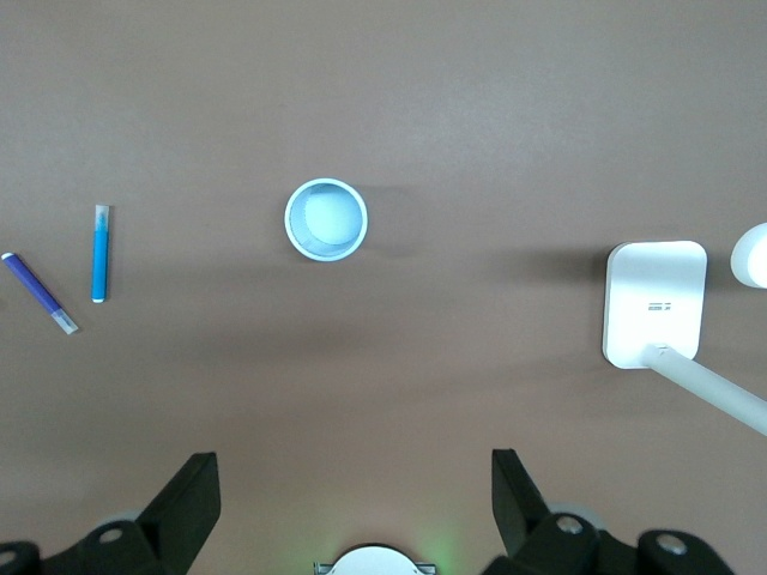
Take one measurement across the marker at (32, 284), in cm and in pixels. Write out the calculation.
True size ≈ 13.1 cm
Endpoints: (6, 253), (73, 331)
Size in pixels = √((73 - 6)² + (331 - 253)²) = 103 px
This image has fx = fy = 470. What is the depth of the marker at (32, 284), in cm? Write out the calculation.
Distance from the camera = focal length × true size / size in pixels = 470 × 13.1 / 103 = 59.8 cm
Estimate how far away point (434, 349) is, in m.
0.634
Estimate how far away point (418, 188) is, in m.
0.588
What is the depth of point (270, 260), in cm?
61.4
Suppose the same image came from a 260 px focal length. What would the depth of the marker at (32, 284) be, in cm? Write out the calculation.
Distance from the camera = focal length × true size / size in pixels = 260 × 13.1 / 103 = 33.1 cm
